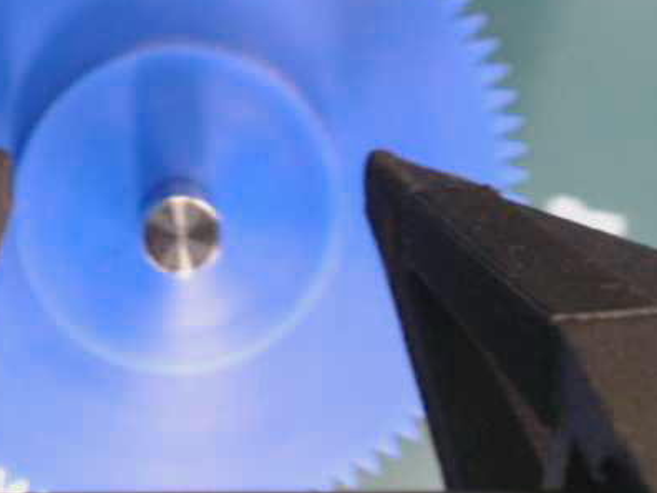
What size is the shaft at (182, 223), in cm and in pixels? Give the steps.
Real span ≈ 1.4 cm
Endpoints: (182, 190), (182, 279)
Apparent span = 279 − 190 = 89 px
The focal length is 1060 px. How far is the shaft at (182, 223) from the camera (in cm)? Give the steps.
Depth = focal length × real span ÷ apparent span = 1060 × 1.4 ÷ 89 = 16.7 cm
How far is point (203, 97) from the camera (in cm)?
17.6
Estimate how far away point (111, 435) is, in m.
0.19
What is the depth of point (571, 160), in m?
0.25
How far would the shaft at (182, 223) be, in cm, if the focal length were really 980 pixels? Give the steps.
Depth = focal length × real span ÷ apparent span = 980 × 1.4 ÷ 89 = 15.4 cm
